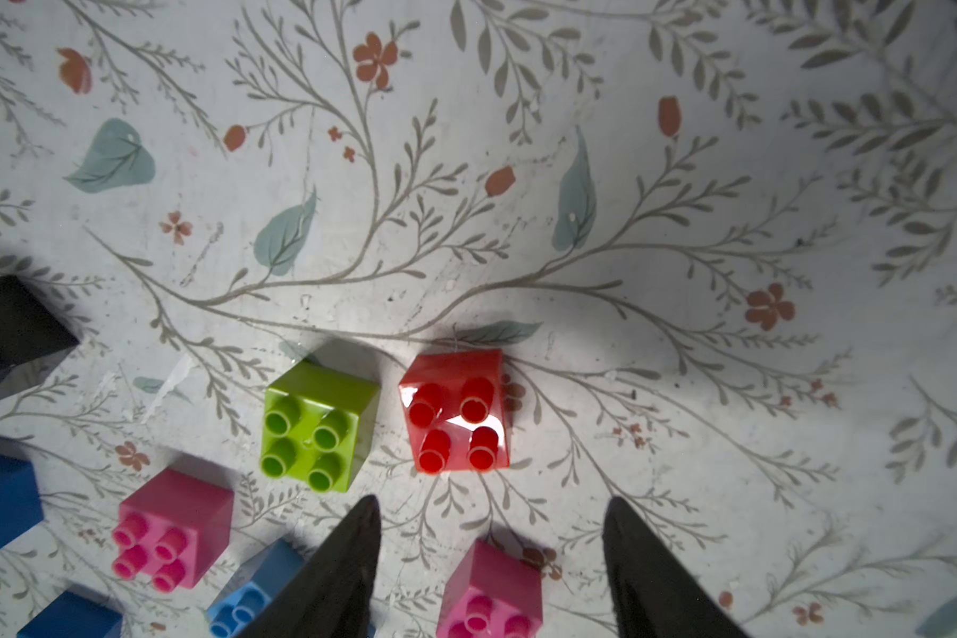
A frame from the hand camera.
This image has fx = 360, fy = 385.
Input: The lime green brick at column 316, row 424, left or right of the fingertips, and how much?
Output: 6.0 centimetres to the left
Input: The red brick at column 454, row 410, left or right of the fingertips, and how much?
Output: 1.4 centimetres to the left
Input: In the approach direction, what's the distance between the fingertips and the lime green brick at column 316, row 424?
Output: Roughly 2.7 centimetres
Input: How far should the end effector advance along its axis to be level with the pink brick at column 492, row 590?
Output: Roughly 1.5 centimetres
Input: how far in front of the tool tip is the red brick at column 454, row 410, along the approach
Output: Roughly 2.4 centimetres
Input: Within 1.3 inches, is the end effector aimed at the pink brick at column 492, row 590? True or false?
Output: False
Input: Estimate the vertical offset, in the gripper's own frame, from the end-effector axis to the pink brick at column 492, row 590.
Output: 6.1 centimetres down
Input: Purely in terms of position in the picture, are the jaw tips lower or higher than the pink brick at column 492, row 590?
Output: Higher
